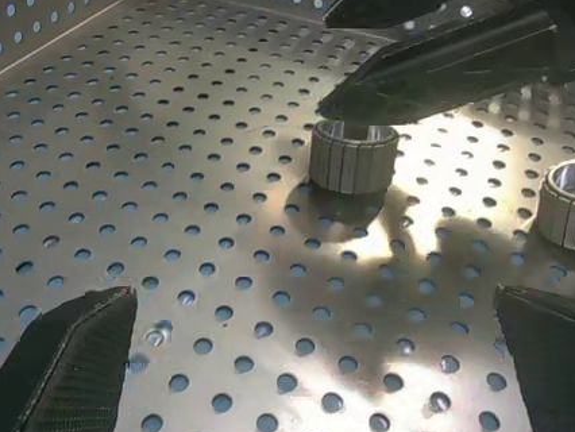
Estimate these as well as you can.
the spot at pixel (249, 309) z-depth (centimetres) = 18.2
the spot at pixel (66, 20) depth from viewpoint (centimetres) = 32.0
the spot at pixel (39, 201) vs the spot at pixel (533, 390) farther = spot at pixel (39, 201)
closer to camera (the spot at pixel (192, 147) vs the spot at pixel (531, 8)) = spot at pixel (531, 8)
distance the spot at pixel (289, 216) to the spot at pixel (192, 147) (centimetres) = 6.3
